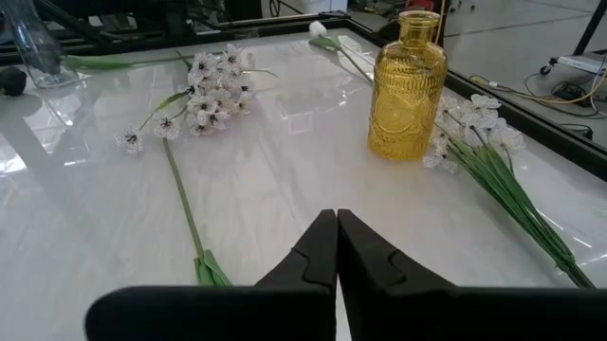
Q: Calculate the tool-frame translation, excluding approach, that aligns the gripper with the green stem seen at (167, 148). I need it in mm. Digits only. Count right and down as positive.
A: (-164, 37)
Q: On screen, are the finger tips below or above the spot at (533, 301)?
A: Above
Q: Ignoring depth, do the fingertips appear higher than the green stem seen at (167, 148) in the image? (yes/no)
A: No
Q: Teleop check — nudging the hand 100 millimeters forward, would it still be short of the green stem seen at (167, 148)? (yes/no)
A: Yes
